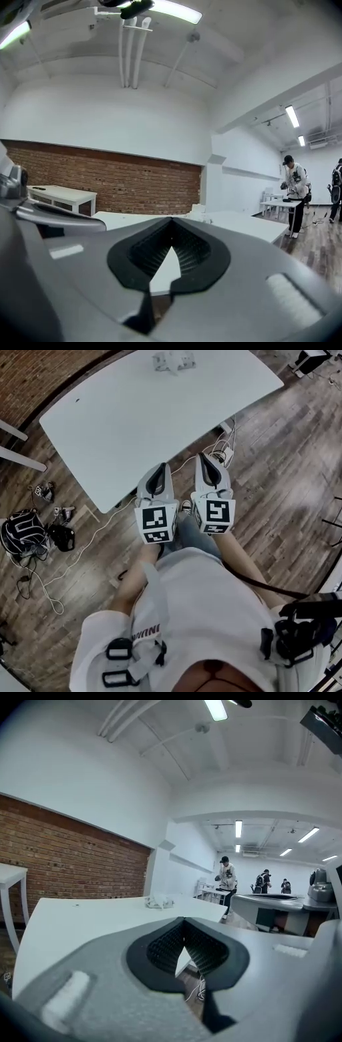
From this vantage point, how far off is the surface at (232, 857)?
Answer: 5.44 m.
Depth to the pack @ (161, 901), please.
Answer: 0.61 m.
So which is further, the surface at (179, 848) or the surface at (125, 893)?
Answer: The surface at (179, 848).
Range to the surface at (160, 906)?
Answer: 0.61 m.
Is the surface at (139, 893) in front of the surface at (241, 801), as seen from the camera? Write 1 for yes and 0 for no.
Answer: 0
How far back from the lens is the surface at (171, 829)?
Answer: 1.96 m.
